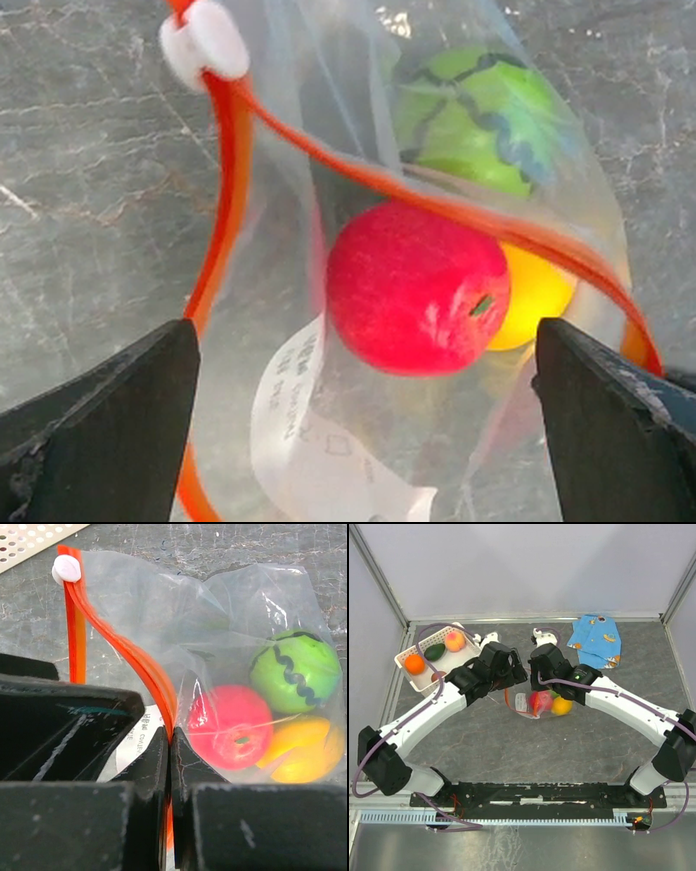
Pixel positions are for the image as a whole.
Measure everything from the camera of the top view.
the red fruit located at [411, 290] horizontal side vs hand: right
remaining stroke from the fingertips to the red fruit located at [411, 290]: 0.079 meters
